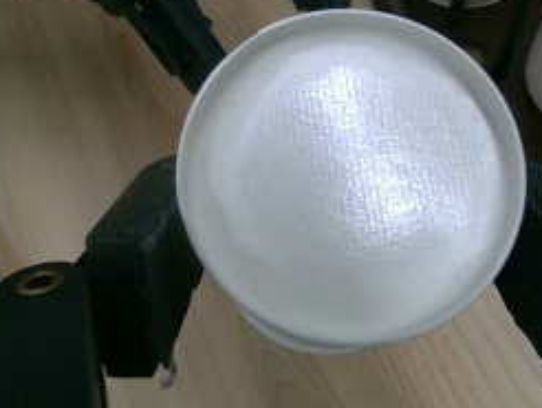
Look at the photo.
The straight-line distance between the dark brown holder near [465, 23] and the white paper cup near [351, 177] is 21 centimeters.
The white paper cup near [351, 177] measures 6 centimeters across.
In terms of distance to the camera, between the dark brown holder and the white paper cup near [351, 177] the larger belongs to the dark brown holder.
